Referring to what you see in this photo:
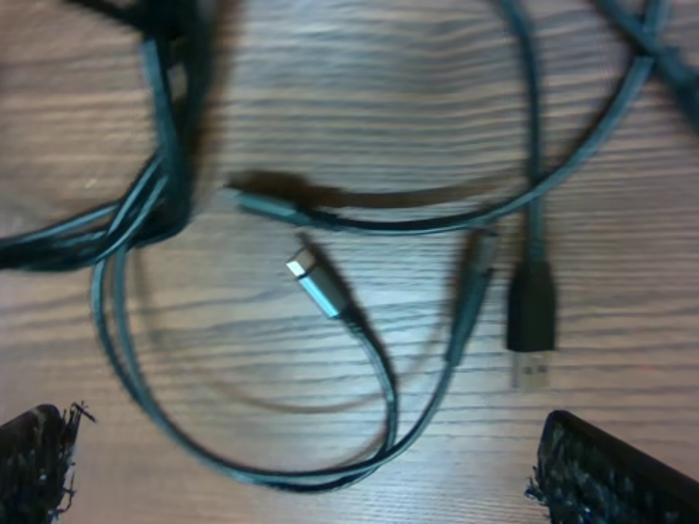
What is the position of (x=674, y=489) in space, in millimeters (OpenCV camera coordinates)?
(44, 31, 67)

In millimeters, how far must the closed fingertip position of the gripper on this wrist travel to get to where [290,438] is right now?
146

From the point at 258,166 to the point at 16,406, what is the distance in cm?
20.1

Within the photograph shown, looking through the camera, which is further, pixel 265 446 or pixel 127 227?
pixel 265 446

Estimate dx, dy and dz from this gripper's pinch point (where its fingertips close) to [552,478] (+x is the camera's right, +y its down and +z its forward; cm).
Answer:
(4.7, 0.8, 0.0)

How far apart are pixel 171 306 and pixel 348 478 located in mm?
125

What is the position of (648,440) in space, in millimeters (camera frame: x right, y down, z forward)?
(124, 74, 206)

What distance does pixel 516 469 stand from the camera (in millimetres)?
223

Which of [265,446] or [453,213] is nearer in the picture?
[453,213]

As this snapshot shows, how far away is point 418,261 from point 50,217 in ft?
0.48

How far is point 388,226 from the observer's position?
0.548 ft

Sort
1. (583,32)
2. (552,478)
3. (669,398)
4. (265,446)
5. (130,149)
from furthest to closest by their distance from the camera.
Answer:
(265,446), (669,398), (130,149), (583,32), (552,478)

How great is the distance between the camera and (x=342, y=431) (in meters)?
0.22

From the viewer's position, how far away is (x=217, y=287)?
0.617ft

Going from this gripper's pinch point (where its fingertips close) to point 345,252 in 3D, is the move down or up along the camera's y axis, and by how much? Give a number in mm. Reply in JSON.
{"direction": "up", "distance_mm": 38}

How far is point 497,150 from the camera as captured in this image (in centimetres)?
15.1

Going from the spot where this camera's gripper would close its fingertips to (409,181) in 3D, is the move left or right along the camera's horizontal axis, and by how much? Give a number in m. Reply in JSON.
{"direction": "right", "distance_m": 0.028}

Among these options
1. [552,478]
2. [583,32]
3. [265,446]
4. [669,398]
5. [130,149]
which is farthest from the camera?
[265,446]

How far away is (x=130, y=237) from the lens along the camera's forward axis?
176 millimetres

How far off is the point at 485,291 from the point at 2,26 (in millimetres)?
188

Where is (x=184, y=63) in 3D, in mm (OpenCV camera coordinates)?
(-53, -63, 146)

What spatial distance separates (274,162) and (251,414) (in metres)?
0.13

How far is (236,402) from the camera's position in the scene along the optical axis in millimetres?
220

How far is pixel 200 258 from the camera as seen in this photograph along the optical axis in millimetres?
182

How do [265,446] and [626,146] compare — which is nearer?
[626,146]

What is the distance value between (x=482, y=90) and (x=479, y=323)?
8.6 cm

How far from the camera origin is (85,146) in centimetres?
16.2
